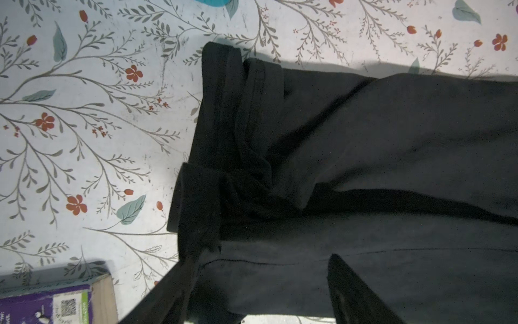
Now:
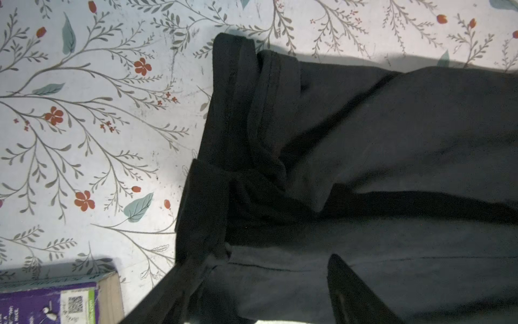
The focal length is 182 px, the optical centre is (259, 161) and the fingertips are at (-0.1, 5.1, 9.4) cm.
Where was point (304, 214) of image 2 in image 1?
[289, 211]
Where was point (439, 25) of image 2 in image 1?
[409, 35]
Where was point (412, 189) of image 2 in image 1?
[388, 186]
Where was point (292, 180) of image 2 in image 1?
[277, 178]
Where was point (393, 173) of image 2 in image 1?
[371, 171]
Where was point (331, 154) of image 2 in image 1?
[313, 154]
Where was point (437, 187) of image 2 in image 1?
[410, 183]
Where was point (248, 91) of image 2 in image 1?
[235, 96]
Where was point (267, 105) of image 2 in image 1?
[253, 109]
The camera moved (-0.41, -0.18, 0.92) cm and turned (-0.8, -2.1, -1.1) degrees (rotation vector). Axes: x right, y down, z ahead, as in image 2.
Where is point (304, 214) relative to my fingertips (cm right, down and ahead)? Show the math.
Same point in image 1: (289, 211)
Lens distortion: small
Without the rotation = (289, 211) rotated by (0.8, 2.1, 1.1) degrees = (295, 209)
Shift in x = 295 − 304 = -9 px, too small to triangulate
Depth by eye ≈ 14.3 cm
Right of the camera ≈ 3.6 cm
Down from the camera ≈ 3.9 cm
Offset = (right, down, depth) − fingertips = (3.6, 3.9, 14.3) − (-0.1, 5.1, 9.4) = (3.7, -1.2, 4.9) cm
Would the fingertips close on that exact spot? no
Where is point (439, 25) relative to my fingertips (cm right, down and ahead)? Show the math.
Same point in image 1: (409, 35)
Lens distortion: small
Without the rotation = (409, 35) rotated by (0.8, 2.1, 1.1) degrees = (425, 30)
Shift in x = 425 − 439 = -14 px
Pixels from centre = 425 − 259 = 166 px
Depth = (focal length × move right − pixels from centre × move ahead) ÷ shift = (182 × (-0.41) − 166 × 0.92) ÷ (-14) = (-74.62 − 152.72) ÷ (-14) = -227.34 ÷ (-14) = 16.2 cm
Right of the camera ≈ 16.1 cm
Down from the camera ≈ -11.4 cm
Offset = (right, down, depth) − fingertips = (16.1, -11.4, 16.2) − (-0.1, 5.1, 9.4) = (16.2, -16.5, 6.8) cm
Would the fingertips close on that exact spot? no
